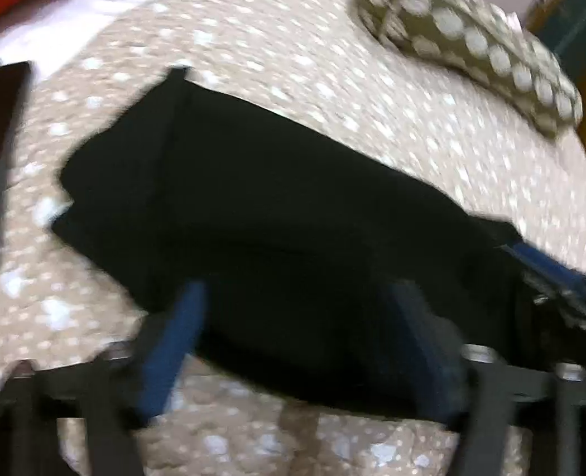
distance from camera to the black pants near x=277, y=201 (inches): 7
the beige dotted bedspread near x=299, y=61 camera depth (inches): 11
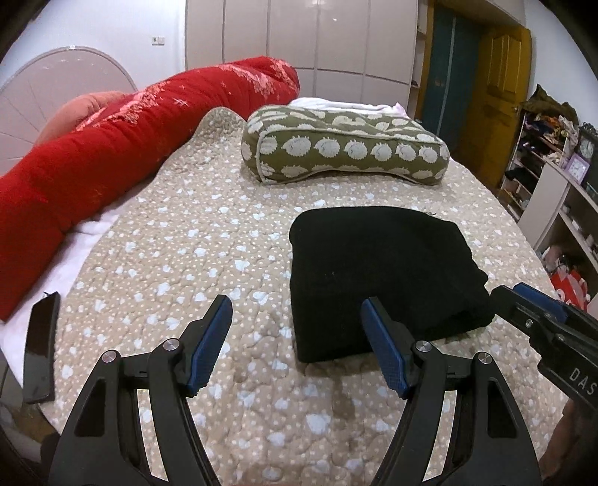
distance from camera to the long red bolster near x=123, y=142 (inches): 12
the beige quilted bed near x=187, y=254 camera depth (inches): 10
